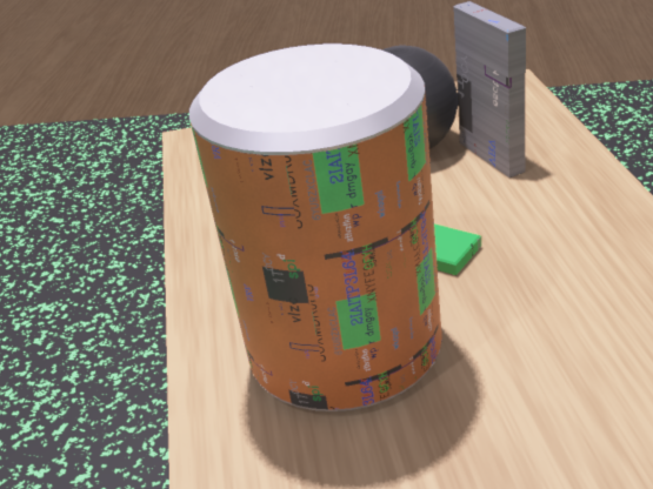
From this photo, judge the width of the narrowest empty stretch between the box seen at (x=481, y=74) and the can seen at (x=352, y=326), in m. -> 0.105
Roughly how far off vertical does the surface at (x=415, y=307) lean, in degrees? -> 0
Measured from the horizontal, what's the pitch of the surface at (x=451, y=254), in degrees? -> 1
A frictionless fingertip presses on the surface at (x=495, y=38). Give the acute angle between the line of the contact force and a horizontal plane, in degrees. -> 0
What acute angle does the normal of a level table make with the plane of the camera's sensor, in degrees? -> 34
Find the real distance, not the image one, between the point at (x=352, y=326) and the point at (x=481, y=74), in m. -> 0.185
